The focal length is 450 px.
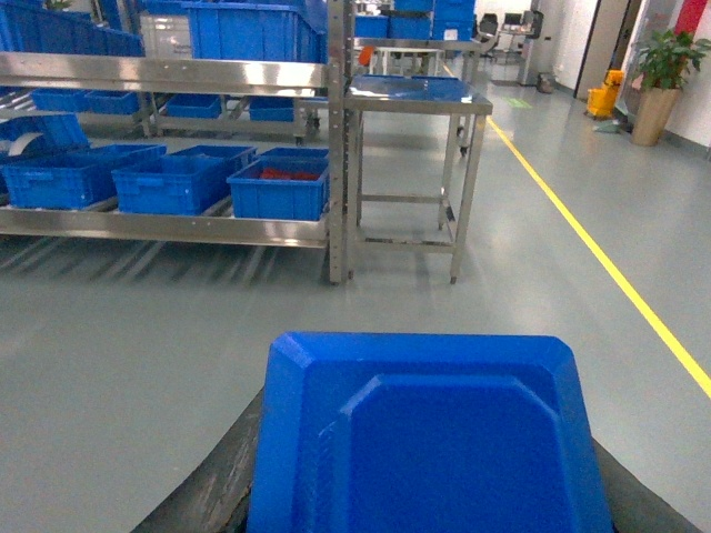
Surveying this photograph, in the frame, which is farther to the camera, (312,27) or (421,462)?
(312,27)

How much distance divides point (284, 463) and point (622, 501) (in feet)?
0.16

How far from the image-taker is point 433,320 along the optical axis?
183.7 cm

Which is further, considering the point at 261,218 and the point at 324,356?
the point at 261,218

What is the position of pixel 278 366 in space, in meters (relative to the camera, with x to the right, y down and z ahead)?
(-0.013, 0.013, 0.067)

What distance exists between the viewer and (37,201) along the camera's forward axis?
1.79m

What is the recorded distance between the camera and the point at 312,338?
7.0cm

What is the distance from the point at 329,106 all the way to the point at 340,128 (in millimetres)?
92

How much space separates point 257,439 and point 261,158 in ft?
7.09

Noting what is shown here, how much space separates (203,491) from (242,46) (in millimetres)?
1594

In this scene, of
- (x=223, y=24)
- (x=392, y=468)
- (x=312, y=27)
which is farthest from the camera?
(x=312, y=27)

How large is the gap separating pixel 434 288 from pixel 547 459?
201.5 centimetres

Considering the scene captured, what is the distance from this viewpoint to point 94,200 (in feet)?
6.03

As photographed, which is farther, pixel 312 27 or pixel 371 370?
pixel 312 27

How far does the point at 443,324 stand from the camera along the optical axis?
1812 millimetres

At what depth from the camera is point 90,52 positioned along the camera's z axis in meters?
1.81

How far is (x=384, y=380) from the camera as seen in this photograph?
0.06 m

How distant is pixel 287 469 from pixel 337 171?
1726 millimetres

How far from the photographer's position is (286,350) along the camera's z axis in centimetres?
6.7

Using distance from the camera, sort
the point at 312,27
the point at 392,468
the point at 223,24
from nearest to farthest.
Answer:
the point at 392,468, the point at 223,24, the point at 312,27

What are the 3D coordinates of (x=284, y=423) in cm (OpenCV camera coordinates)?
(-1.2, 2.1, 6.4)

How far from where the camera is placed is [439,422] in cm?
6.3

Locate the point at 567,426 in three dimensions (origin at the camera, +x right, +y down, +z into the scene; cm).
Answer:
(2.9, 2.1, 6.4)
